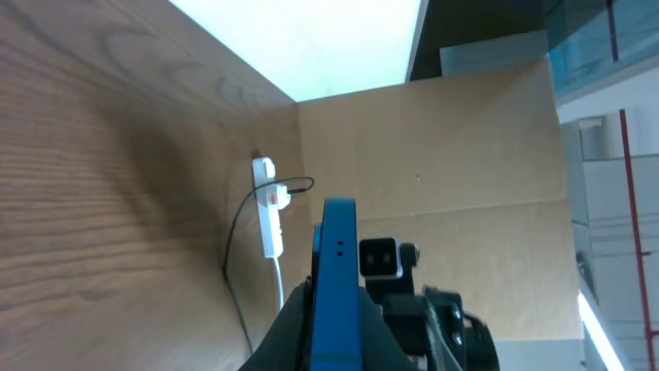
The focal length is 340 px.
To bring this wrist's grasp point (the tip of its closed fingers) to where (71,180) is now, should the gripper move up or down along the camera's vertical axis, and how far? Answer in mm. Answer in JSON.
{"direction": "up", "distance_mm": 38}

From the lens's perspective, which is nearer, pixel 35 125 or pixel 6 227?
pixel 6 227

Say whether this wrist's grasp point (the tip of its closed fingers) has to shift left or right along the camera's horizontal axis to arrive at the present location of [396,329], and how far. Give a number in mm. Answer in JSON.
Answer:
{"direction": "right", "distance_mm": 59}

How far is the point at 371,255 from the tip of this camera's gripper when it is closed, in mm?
261

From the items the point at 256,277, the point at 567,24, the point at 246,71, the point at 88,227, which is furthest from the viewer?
the point at 567,24

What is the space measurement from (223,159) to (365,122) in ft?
1.94

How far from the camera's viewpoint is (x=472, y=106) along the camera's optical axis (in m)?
0.99

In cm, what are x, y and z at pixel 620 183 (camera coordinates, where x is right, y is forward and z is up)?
(225.6, 259.2, 1.4)

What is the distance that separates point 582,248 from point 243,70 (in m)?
3.40

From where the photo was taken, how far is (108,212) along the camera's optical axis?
319 mm

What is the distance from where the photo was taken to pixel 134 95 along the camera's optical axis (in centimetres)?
37.3

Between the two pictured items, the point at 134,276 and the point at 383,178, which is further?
the point at 383,178

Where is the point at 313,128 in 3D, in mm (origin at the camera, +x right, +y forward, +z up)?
(-62, 1101, 189)

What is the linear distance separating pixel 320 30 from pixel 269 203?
0.35 metres

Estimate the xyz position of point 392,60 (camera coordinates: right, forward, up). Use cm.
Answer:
(15.0, 83.0, 31.2)

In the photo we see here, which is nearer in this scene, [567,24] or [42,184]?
[42,184]

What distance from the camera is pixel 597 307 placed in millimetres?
2830

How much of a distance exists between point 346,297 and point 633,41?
11.055 ft

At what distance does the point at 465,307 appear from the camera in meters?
1.01

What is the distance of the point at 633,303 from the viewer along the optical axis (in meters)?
2.58

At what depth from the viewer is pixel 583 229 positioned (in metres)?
2.94

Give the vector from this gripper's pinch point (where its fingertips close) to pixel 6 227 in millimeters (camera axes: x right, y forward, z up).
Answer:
(-228, 137, 5)

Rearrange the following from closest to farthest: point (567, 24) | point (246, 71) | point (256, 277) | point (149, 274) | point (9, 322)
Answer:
point (9, 322) → point (149, 274) → point (256, 277) → point (246, 71) → point (567, 24)

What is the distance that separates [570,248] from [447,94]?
0.57 meters

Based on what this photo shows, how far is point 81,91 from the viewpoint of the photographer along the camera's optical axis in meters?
0.30

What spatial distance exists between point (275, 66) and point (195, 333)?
1.908ft

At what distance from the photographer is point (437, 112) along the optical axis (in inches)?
40.01
